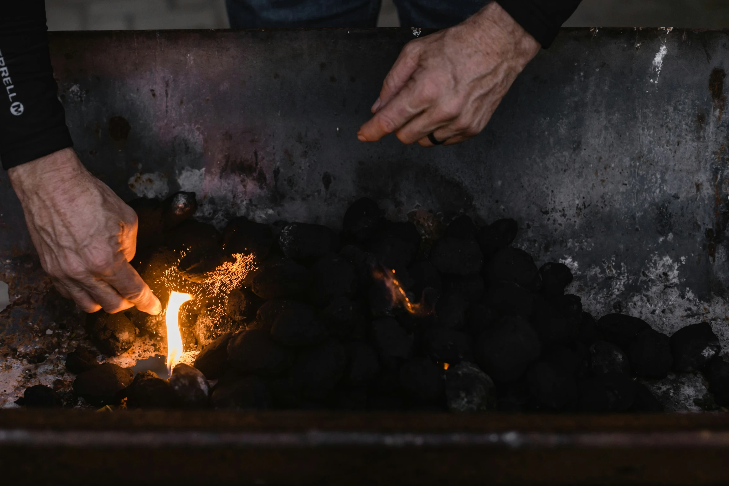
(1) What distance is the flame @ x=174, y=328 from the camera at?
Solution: 22.4 inches.
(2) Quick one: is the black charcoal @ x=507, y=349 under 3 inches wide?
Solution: Yes.
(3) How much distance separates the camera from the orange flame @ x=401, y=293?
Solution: 22.5 inches.
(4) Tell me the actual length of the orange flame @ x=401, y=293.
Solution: 2.5 inches.
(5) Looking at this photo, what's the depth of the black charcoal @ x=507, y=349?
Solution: 20.8 inches.
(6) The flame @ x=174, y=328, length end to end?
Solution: 2.8 inches.
